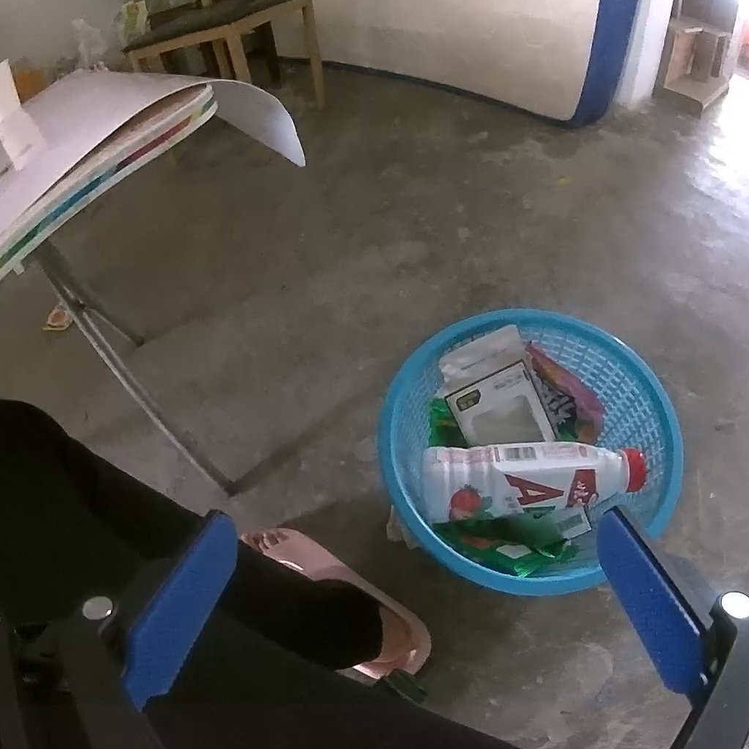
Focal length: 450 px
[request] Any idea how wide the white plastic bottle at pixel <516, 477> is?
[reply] 6.1 cm
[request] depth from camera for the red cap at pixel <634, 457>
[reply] 38.0 cm
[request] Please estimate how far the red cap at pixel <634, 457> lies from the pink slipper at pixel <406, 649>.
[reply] 32.4 cm
